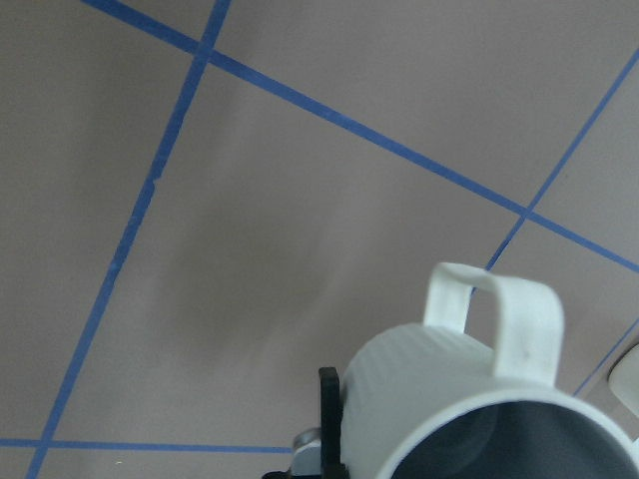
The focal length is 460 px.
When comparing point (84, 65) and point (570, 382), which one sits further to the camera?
point (570, 382)

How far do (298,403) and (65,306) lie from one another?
28.5cm

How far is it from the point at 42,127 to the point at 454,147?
0.34 m

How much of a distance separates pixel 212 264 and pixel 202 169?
3.56 inches

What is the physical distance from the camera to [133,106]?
324 millimetres

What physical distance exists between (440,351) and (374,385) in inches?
1.22

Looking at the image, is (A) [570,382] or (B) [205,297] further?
(A) [570,382]

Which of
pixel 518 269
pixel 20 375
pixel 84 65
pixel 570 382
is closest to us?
pixel 84 65

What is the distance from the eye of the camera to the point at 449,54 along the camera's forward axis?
1.294 ft

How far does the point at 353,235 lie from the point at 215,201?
0.465 feet

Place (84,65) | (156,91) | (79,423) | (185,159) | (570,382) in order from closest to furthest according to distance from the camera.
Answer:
(84,65) → (156,91) → (185,159) → (79,423) → (570,382)

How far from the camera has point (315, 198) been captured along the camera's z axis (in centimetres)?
41.7

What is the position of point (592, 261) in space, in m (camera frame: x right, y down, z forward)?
(0.371, 0.027, 0.631)

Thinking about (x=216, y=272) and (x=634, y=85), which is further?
(x=634, y=85)

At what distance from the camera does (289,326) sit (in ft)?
1.58

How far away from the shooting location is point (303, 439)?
237 mm

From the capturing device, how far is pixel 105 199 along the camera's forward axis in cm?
34.9

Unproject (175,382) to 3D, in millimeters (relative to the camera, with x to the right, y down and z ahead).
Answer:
(-145, 140, 464)

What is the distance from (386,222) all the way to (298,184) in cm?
10.8

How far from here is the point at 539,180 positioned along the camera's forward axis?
0.51m

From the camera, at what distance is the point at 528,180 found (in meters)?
0.51

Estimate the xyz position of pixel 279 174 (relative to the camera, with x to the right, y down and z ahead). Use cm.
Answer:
(-3.5, -5.8, 39.2)

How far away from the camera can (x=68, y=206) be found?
34.1cm
